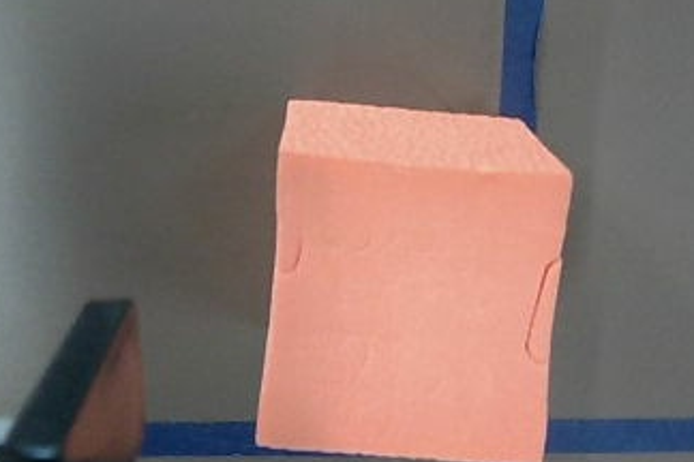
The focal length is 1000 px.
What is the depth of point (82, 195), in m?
0.26
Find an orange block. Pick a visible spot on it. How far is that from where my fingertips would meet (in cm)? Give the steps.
Where the fingertips would meet: at (436, 328), depth ≈ 15.9 cm
Orange block: at (420, 219), depth ≈ 19.4 cm
Forward = object depth - fingertip depth = 19.4 - 15.9 = 3.5 cm
Right of the fingertips ≈ -0.1 cm
Down from the fingertips ≈ -1.3 cm
Straight-line distance = √(forward² + right² + down²) = √(3.5² + (-0.1)² + (-1.3)²) = 3.7 cm
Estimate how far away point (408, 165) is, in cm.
19.2
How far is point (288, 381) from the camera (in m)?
0.20
